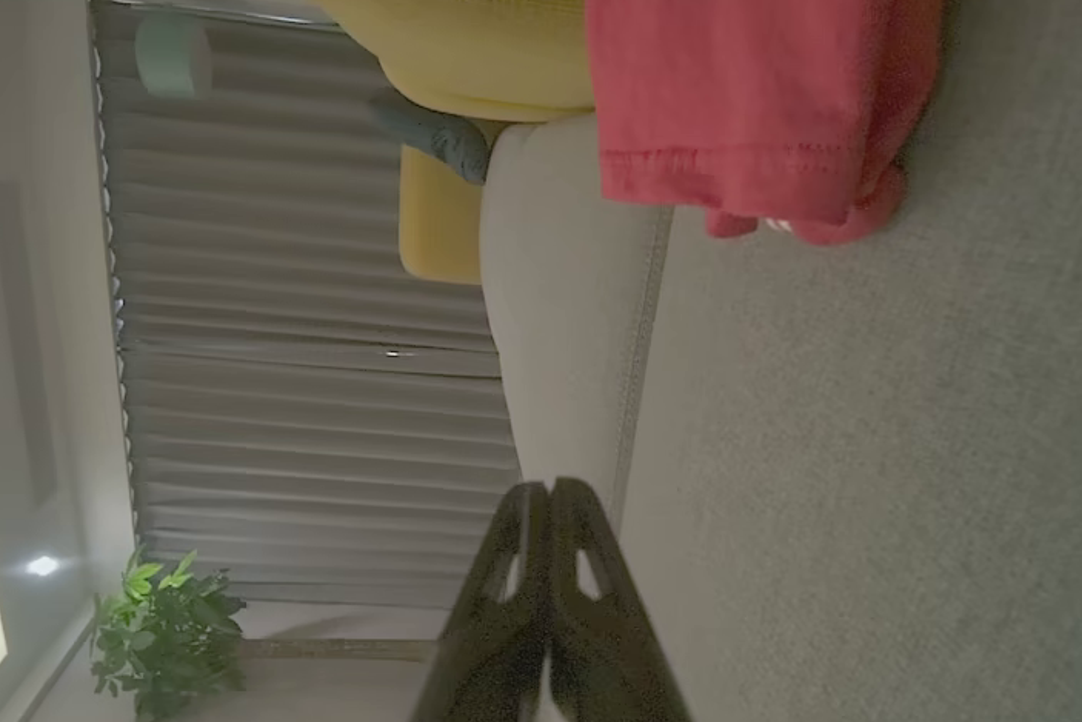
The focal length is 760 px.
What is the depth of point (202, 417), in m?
4.019
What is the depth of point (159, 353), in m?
3.865
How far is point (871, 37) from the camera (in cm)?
16.3
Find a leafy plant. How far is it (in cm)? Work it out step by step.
Location: (168, 635)
Opposite edges: (97, 682), (224, 593)
Apparent size = √((224 - 97)² + (682 - 593)²) = 155 px
Physical size ≈ 74.4 cm
Distance = focal length · physical size / apparent size = 760 · 74.4 / 155 = 364.8 cm
